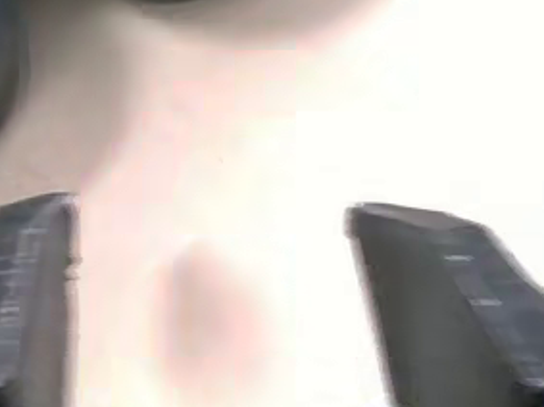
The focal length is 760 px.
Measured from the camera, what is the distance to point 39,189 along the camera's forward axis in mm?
138

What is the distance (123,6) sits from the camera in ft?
0.49

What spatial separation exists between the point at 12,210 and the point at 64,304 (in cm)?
1.5

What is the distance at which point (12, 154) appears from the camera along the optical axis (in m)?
0.14

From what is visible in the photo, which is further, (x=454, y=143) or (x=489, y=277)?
(x=454, y=143)

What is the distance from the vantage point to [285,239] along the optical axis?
0.455 feet

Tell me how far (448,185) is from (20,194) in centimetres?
7.8

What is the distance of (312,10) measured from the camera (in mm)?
151

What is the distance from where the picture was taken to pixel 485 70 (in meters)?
0.15

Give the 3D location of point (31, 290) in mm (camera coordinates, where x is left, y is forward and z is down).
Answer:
(23, 72, 8)

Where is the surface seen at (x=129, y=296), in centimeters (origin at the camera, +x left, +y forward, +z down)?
(2.5, 13.4, 1.6)

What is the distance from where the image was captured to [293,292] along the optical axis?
0.447ft

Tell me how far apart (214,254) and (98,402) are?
33 mm

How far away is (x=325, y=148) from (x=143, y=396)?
56 millimetres

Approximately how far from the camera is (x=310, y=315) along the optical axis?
135 millimetres

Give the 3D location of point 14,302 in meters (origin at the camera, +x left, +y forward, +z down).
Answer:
(0.024, 0.069, 0.009)

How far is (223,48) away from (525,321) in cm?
9.1

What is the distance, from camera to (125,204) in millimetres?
139

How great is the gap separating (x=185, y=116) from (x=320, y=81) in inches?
1.03

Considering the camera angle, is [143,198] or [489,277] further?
[143,198]

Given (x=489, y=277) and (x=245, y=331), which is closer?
(x=489, y=277)
